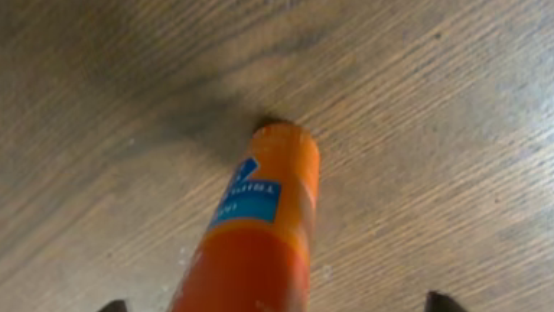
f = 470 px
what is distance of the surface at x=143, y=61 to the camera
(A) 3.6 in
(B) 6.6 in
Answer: (B)
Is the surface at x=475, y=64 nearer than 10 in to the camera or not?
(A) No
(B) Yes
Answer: (B)
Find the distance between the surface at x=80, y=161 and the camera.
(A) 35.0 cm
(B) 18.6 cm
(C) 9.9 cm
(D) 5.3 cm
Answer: (B)
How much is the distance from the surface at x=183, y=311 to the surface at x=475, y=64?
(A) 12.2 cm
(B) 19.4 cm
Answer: (A)
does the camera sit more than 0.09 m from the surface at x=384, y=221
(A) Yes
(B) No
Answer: (A)
